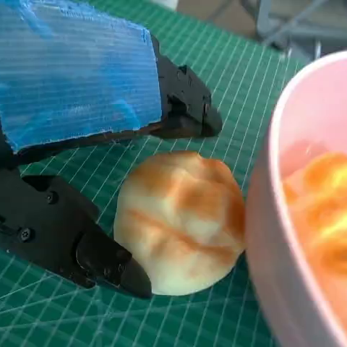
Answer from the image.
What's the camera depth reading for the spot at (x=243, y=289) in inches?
6.5

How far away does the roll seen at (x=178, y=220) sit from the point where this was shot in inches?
5.4

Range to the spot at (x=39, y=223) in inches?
3.0

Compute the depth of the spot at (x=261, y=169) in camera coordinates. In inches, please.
4.3

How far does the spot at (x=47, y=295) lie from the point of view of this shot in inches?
5.6

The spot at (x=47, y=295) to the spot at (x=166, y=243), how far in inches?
2.7

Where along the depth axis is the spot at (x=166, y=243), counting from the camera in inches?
5.3

